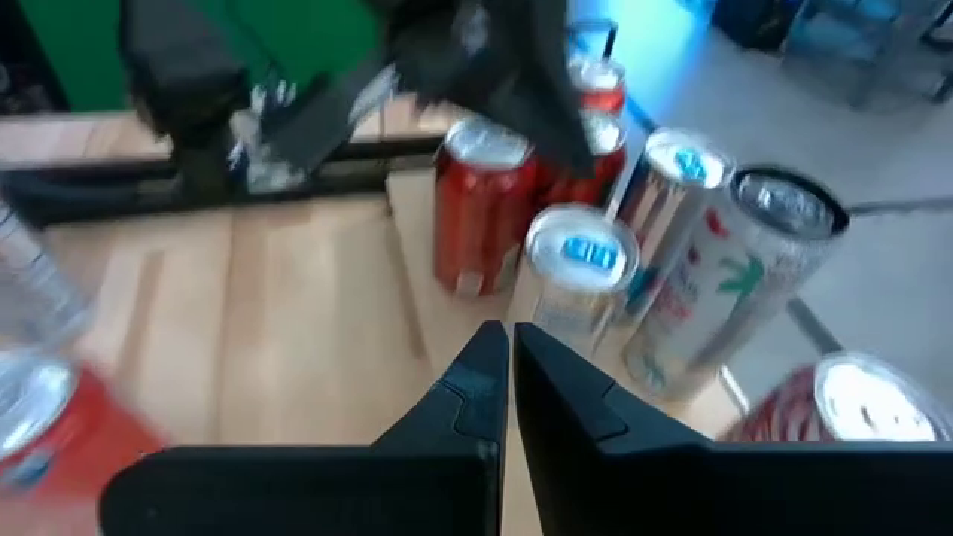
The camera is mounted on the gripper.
Operator: Switching sharp focus from the red cola can at [597, 75] to the slim silver can at [772, 225], should the focus distance move nearer or farther?
Robot: Nearer
Operator: A gripper starting at the camera moves straight at a fixed speed. Which of the red cola can at [597, 75] or the slim silver can at [772, 225] takes less time to reach?
Robot: The slim silver can
Operator: Poking the slim silver can at [772, 225] so it drifts away from the red cola can at [597, 75]: right or left side, as the camera sees it?
Robot: Left
Operator: Held up as a printed transparency and seen from its printed side, which side of the red cola can at [597, 75] would the slim silver can at [772, 225] be on, left or right?
Robot: Right
